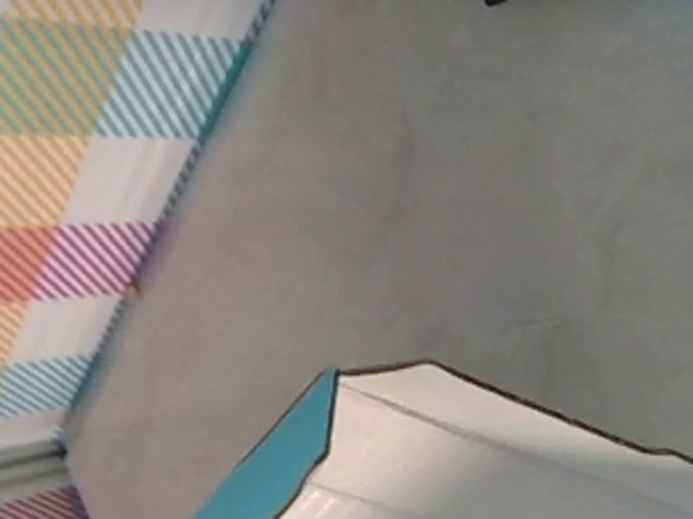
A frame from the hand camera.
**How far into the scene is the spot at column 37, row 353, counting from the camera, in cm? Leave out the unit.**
77.6

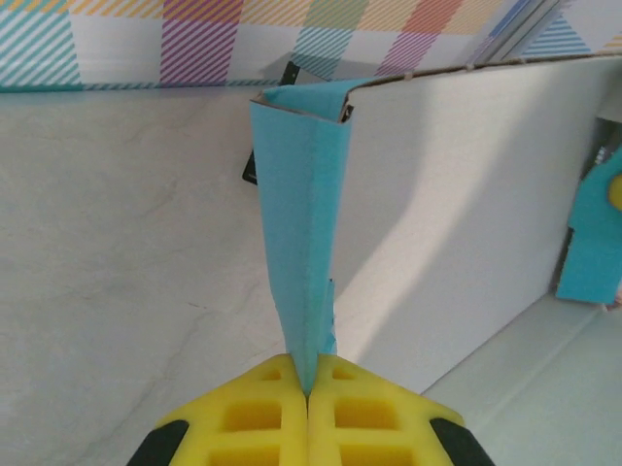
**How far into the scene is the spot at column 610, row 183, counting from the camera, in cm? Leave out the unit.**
18.1

